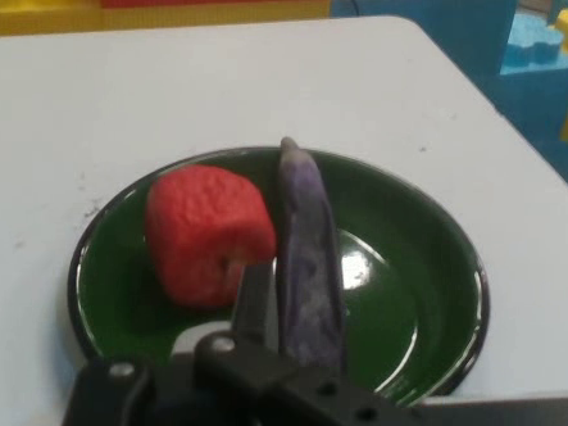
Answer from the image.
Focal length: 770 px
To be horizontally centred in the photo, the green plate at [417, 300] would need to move left.
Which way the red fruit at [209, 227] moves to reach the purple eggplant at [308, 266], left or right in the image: right.
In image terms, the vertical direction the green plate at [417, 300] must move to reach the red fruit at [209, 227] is up.
